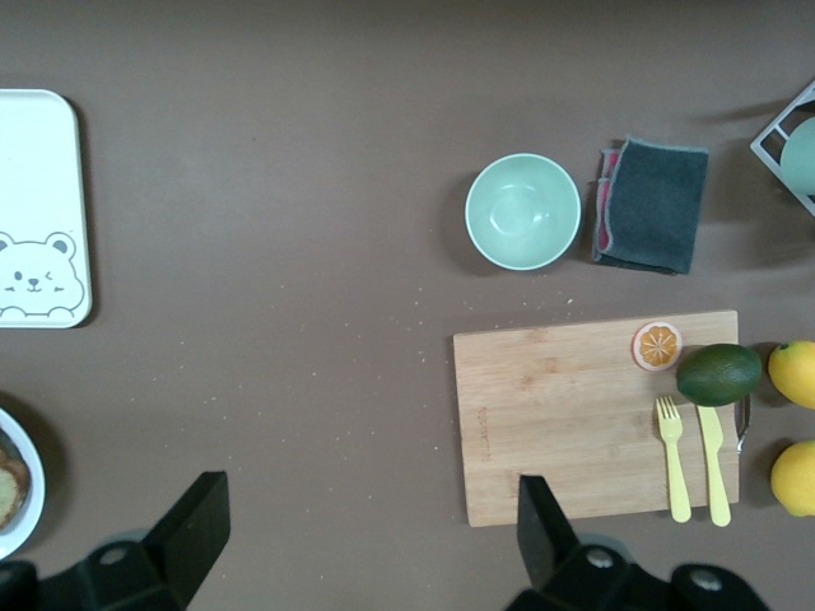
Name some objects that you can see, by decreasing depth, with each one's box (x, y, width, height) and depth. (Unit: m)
- wooden cutting board: [453, 311, 286, 215]; 0.577 m
- white bear tray: [0, 89, 92, 239]; 0.575 m
- yellow knife: [697, 406, 34, 121]; 0.575 m
- white plate: [0, 409, 46, 151]; 0.574 m
- yellow fork: [656, 396, 35, 127]; 0.568 m
- orange slice: [632, 322, 51, 50]; 0.565 m
- mint green bowl: [465, 153, 116, 117]; 0.551 m
- folded dark cloth: [592, 139, 117, 135]; 0.543 m
- dark green avocado: [676, 344, 86, 63]; 0.515 m

